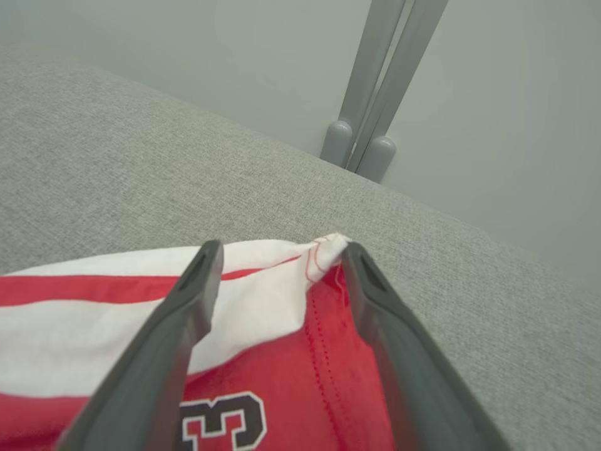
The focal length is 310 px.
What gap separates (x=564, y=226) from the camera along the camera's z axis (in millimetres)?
456

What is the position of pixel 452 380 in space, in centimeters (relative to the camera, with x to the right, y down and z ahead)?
(3.0, 3.0, 6.3)

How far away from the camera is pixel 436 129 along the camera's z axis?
43.4 centimetres

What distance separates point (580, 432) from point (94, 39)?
79.1 centimetres

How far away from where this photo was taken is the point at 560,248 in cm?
47.9

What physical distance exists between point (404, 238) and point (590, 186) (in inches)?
14.53

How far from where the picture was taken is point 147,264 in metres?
0.137

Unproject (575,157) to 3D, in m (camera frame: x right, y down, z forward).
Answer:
(0.331, -0.082, 0.392)

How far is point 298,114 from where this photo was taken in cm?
49.6

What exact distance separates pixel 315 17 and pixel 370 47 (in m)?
0.080

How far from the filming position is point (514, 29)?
1.088ft

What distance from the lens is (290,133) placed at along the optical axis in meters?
0.524

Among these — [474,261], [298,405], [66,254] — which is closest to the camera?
[298,405]

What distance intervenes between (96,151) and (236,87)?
36.7 cm

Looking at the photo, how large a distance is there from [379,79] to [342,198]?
0.929 ft

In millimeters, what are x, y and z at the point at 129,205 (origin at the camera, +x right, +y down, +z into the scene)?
(-93, -11, 161)

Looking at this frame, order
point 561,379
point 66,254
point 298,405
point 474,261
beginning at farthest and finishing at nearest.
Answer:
point 474,261
point 561,379
point 66,254
point 298,405

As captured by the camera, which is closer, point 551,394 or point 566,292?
point 551,394

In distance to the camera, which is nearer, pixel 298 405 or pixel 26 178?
pixel 298 405

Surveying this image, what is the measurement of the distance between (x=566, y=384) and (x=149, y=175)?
24.4cm

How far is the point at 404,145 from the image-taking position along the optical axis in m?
0.467

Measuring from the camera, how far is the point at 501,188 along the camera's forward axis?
454 millimetres

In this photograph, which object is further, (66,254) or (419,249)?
(419,249)
